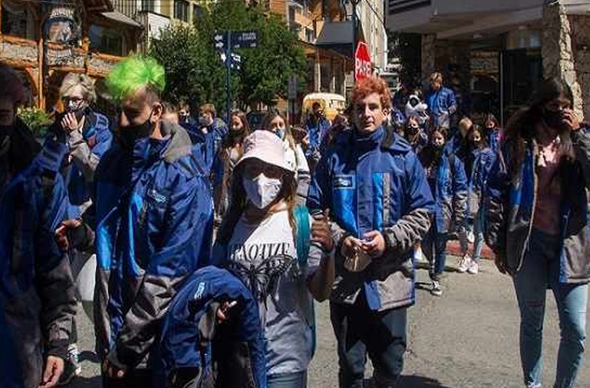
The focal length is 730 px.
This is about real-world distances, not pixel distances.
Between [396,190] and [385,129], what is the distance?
13.3 inches

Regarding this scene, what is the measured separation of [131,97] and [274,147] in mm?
643

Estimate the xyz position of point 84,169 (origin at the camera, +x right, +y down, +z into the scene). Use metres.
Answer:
(-1.32, -0.15, 4.50)

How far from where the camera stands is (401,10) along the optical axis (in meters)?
18.6

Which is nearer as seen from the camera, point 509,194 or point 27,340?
point 27,340

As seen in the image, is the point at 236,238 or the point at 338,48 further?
the point at 338,48

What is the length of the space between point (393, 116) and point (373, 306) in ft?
24.9

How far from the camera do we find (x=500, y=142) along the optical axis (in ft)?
14.6

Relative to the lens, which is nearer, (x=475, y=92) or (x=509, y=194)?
(x=509, y=194)

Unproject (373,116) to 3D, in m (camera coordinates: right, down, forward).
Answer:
(0.40, -0.39, 3.76)

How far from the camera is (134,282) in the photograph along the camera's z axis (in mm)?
2804

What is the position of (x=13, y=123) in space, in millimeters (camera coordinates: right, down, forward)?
(-1076, -271, 2726)

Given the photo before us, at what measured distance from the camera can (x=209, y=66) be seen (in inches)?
1384

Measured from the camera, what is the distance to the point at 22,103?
109 inches

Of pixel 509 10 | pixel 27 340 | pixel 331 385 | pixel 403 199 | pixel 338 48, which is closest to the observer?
pixel 27 340

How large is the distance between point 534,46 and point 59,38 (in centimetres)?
2411

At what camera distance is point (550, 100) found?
13.7ft

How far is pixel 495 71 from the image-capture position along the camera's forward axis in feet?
61.4

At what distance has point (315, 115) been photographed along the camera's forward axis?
17.2 m

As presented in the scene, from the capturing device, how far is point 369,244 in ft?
11.3

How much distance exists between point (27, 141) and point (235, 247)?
3.08ft

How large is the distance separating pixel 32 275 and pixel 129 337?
42cm

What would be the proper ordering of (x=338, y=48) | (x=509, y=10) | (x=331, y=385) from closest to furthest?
(x=331, y=385), (x=509, y=10), (x=338, y=48)
